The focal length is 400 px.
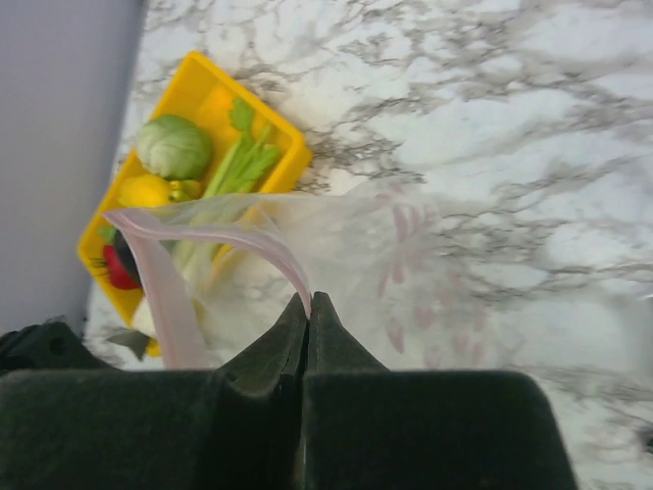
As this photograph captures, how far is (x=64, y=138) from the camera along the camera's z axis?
0.68 meters

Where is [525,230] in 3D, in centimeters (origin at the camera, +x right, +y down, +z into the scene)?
(20.6, -1.8, 41.7)

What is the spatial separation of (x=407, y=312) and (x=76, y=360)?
1.103 ft

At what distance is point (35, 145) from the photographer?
63.8 centimetres

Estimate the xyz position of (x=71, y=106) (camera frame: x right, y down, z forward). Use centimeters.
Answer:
(-44.0, -24.0, 67.6)

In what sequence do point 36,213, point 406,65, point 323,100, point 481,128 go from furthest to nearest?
1. point 36,213
2. point 323,100
3. point 406,65
4. point 481,128

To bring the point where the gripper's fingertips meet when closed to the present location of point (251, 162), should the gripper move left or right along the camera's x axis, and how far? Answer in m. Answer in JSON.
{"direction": "left", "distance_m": 0.097}

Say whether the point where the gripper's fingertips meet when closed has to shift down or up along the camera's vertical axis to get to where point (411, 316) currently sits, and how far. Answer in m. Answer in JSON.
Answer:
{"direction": "down", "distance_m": 0.057}

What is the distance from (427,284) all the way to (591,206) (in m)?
0.18

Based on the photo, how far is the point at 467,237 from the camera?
442 mm

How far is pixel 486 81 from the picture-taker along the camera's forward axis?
1.455ft

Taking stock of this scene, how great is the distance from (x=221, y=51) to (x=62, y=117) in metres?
0.30

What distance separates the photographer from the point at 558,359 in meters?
0.40

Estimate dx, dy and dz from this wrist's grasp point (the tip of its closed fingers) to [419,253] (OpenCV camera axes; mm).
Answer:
(109, -12, 308)

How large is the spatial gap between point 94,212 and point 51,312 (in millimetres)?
193

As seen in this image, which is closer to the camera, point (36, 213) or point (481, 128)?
point (481, 128)

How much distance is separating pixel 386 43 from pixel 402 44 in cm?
2.2

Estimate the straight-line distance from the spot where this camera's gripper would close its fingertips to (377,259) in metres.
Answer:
0.32

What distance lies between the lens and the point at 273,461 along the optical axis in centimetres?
6.0

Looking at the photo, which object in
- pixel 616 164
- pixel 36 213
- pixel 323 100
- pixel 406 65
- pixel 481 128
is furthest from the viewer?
pixel 36 213

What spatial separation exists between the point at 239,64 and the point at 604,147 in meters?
0.49

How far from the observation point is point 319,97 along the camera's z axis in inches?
21.08

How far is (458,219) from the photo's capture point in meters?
0.45

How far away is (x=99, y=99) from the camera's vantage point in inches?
28.10

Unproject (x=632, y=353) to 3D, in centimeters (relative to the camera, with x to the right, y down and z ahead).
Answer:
(28.4, 10.0, 37.1)

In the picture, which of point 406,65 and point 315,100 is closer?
point 406,65
